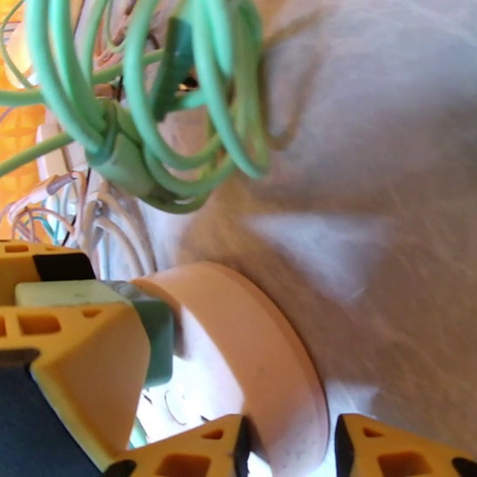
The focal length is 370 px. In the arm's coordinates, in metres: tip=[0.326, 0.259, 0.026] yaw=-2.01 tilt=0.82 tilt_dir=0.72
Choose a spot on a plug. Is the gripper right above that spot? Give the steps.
Plug: at (157, 336)
Spot straight below the gripper: (338, 389)
Gap right in the picture: about -0.033 m
Gap up in the picture: about 0.020 m
Picture right, in the arm's axes = (cos(yaw), sin(yaw)) = (cos(-2.01), sin(-2.01)) = (-0.425, -0.905)
Picture up, in the arm's axes = (-sin(yaw), cos(yaw)) = (0.905, -0.425)
Move = gap right * picture right + gap up * picture up = -0.033 * (-0.425, -0.905) + 0.020 * (0.905, -0.425) = (0.032, 0.021) m
New position = tip + move = (0.326, 0.259) + (0.032, 0.021) = (0.358, 0.280) m
Length of the move = sqrt(0.032^2 + 0.021^2) = 0.038 m
Lined up (within 0.02 m)? 0.038 >= 0.02, so no
